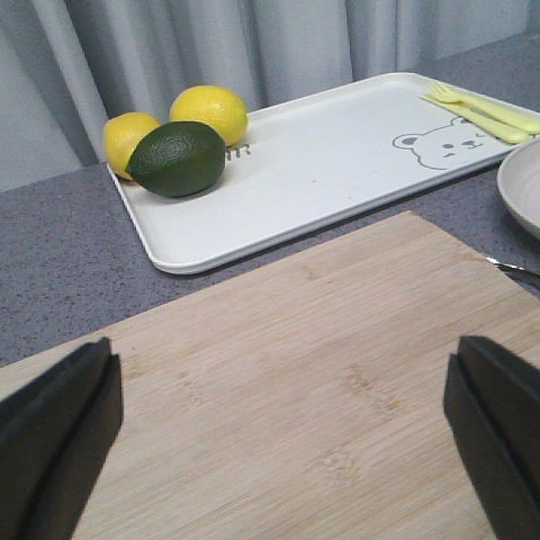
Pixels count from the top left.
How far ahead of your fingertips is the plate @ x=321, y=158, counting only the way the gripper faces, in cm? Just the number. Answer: 41.9
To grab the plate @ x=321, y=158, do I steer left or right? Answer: right
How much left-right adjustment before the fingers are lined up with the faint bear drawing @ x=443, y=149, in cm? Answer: right by 15.3
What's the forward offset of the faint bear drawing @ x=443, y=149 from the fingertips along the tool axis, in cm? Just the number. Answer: 40.2
